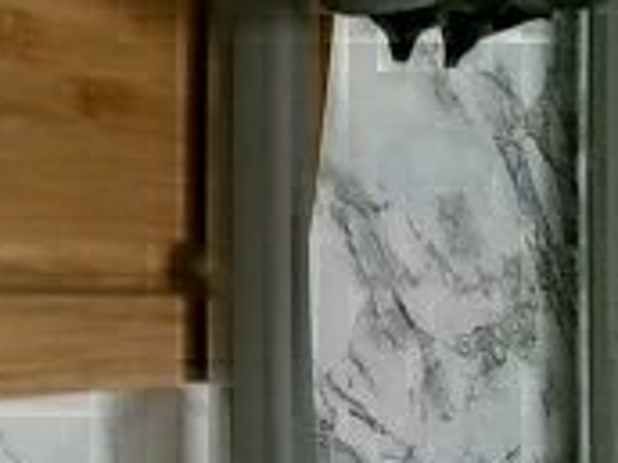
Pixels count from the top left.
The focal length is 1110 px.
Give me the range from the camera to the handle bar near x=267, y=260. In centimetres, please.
17.4 cm
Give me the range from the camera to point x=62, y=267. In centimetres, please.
15.9 cm
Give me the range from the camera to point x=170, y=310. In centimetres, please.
17.7 cm
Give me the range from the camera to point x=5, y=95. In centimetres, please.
15.2 cm
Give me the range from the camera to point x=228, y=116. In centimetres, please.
17.8 cm
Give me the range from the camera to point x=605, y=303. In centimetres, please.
32.8 cm
